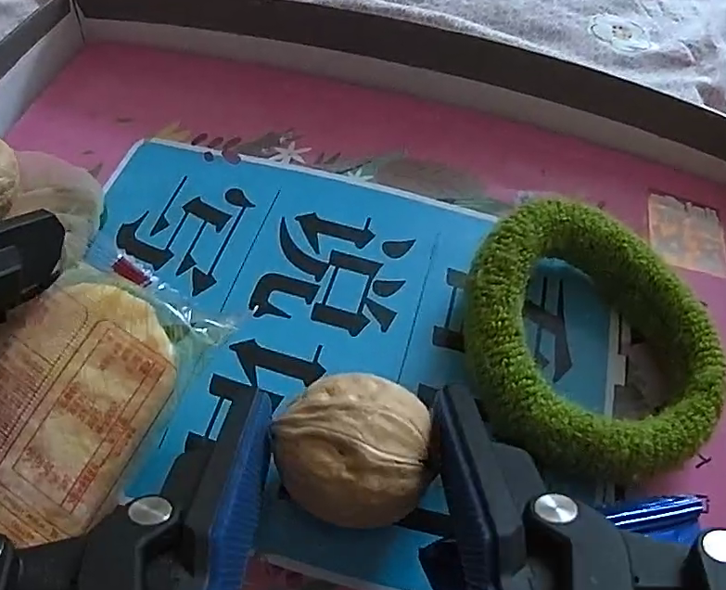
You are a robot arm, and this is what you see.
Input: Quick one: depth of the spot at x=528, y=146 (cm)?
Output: Depth: 19.6 cm.
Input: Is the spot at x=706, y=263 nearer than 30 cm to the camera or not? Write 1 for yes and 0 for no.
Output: 1
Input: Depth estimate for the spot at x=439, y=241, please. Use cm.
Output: Close to 17.2 cm.
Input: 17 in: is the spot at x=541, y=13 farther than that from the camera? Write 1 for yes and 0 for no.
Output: 0
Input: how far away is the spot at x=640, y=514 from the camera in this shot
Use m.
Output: The camera is 0.117 m from the spot at x=640, y=514.
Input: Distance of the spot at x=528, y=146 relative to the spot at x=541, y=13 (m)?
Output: Just about 0.097 m.
